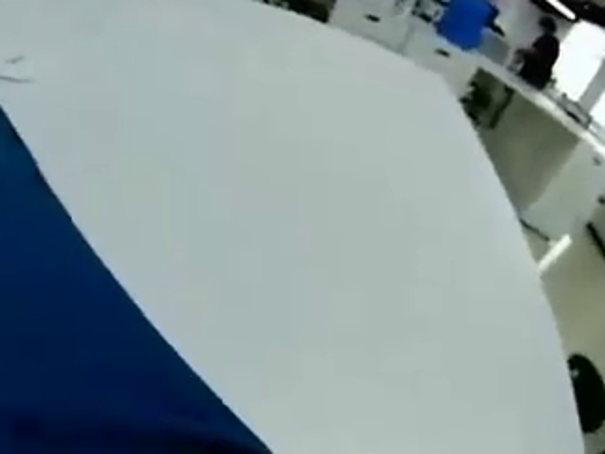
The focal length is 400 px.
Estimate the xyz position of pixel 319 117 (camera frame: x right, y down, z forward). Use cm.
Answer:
(1.6, -9.8, 34.7)

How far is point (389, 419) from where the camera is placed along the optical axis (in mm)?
149

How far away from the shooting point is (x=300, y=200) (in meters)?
0.240

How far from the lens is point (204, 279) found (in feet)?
0.556

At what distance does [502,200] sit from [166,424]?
388mm

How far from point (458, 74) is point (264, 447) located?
2.181 metres

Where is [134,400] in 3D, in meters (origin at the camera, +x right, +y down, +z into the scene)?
(-0.053, 0.054, 0.111)

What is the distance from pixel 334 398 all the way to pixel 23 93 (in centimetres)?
29.3

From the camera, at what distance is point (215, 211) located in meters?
0.206

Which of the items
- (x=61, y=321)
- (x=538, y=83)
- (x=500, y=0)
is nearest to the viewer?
(x=61, y=321)

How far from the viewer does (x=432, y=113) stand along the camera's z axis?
0.515 metres

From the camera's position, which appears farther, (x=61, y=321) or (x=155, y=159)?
(x=155, y=159)

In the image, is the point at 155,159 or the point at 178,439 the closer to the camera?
the point at 178,439

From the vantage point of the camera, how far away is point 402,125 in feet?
1.384

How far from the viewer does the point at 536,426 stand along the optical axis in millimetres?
174

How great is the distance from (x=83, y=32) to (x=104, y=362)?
0.396m

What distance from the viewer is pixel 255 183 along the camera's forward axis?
0.237 metres

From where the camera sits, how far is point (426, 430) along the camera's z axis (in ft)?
0.495

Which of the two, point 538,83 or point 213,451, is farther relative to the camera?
point 538,83

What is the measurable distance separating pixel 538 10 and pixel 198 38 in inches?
247.51

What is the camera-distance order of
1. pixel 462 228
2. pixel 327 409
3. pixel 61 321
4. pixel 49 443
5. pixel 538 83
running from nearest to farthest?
1. pixel 49 443
2. pixel 61 321
3. pixel 327 409
4. pixel 462 228
5. pixel 538 83

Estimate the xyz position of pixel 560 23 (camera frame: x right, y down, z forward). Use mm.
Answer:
(3705, -3083, 4346)

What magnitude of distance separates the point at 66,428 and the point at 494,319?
0.772 ft
